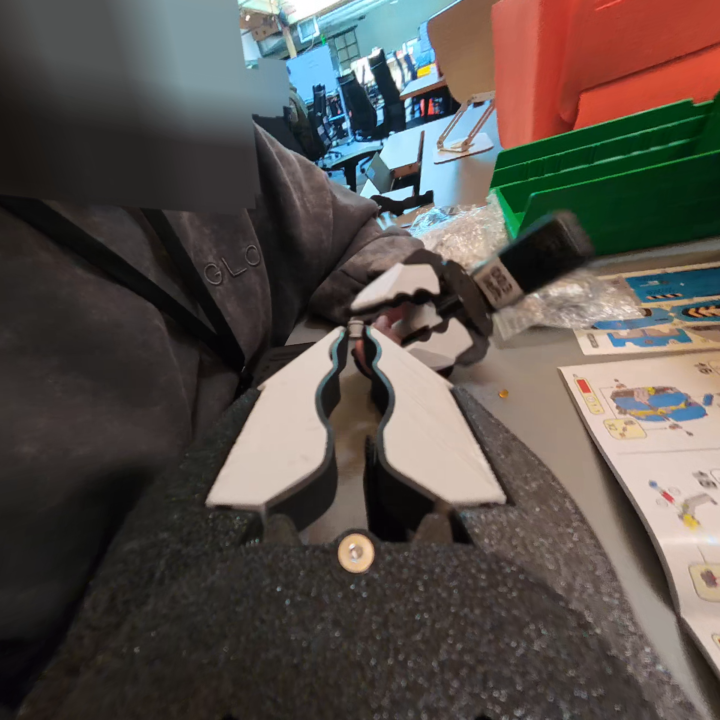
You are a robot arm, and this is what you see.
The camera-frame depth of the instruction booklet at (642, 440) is 8.5 inches.
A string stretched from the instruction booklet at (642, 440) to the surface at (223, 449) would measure 11.0 inches.
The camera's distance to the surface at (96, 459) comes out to 7.5 inches.
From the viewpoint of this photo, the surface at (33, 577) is 6.8 inches away.
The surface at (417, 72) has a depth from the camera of 126.4 inches.
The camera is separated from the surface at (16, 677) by 7.1 inches.
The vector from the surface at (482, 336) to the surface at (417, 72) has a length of 168.2 inches.
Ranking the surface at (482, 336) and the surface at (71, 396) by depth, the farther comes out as the surface at (482, 336).
